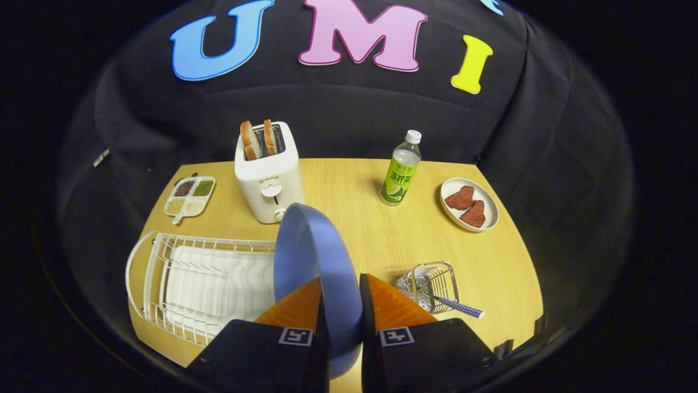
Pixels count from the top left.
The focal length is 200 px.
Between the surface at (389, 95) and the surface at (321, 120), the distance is 23 centimeters.
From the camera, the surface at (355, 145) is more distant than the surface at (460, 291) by 34 centimeters.
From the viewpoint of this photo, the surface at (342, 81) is 48 centimeters away.
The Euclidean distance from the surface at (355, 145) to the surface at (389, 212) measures 32 centimeters.
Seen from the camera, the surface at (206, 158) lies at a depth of 57 centimeters.
